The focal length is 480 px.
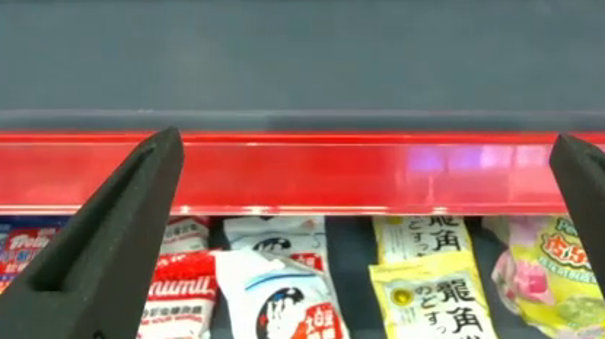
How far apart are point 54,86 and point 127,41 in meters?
0.042

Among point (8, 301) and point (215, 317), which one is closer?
point (8, 301)

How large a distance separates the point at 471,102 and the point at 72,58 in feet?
0.579

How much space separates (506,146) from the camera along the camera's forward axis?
0.173m

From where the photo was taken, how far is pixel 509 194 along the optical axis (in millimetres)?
181

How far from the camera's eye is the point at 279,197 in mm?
188

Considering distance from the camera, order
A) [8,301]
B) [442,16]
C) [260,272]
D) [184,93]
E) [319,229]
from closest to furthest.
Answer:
[8,301], [184,93], [442,16], [260,272], [319,229]

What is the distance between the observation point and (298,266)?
0.475 m

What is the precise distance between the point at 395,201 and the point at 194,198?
7.8 cm

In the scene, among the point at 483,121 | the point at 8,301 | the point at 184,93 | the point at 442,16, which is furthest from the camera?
the point at 442,16

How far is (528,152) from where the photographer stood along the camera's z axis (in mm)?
173

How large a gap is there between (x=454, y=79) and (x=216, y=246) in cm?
40.3

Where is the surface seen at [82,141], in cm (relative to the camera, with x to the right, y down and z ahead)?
(-8.2, -1.0, 18.6)

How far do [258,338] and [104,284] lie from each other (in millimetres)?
394

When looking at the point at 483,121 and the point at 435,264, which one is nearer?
the point at 483,121

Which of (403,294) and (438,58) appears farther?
(403,294)

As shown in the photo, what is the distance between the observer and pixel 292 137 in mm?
179

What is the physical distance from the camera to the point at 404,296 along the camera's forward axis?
0.484 meters

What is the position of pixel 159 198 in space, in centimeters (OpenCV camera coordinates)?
(-3.3, 0.7, 11.5)

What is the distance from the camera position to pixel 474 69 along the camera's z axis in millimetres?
201

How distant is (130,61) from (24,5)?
0.096m

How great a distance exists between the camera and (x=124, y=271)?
0.093m

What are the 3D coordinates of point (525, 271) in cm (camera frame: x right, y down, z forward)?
(21.5, 9.9, 44.9)
